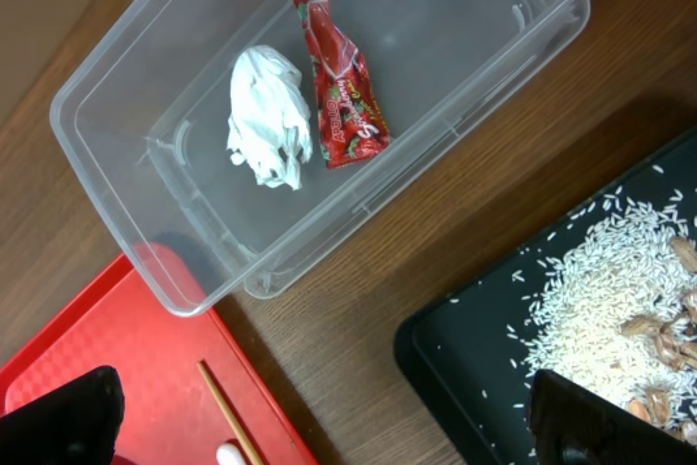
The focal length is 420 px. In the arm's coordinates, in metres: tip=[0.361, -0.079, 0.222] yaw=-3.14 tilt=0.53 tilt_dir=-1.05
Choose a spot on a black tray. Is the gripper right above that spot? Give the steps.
Black tray: at (472, 352)
Where the gripper would land: (411, 288)
Error right in the image ≈ 0.044 m
Error up in the image ≈ -0.045 m
Image right, in the arm's axes = (cos(yaw), sin(yaw)) = (cos(-3.14), sin(-3.14)) = (-1.000, -0.002)
Image up, in the arm's axes = (-sin(yaw), cos(yaw)) = (0.002, -1.000)
Move = error right × image right + error up × image up = 0.044 × (-1.000, -0.002) + (-0.045) × (0.002, -1.000) = (-0.044, 0.045) m
Goal = tip + move = (0.361, -0.079) + (-0.044, 0.045) = (0.317, -0.034) m
Distance to move = √((-0.044)² + 0.045²) = 0.063 m
Lined up (within 0.02 m)? 0.063 ≥ 0.02, so no
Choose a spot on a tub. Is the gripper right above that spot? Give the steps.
Tub: at (459, 65)
Where the gripper would land: (411, 288)
Error right in the image ≈ 0.034 m
Error up in the image ≈ 0.161 m
Image right, in the arm's axes = (cos(yaw), sin(yaw)) = (cos(-3.14), sin(-3.14)) = (-1.000, -0.002)
Image up, in the arm's axes = (-sin(yaw), cos(yaw)) = (0.002, -1.000)
Move = error right × image right + error up × image up = 0.034 × (-1.000, -0.002) + 0.161 × (0.002, -1.000) = (-0.034, -0.161) m
Goal = tip + move = (0.361, -0.079) + (-0.034, -0.161) = (0.327, -0.240) m
Distance to move = √((-0.034)² + (-0.161)²) = 0.165 m
Lined up (within 0.02 m)? 0.165 ≥ 0.02, so no
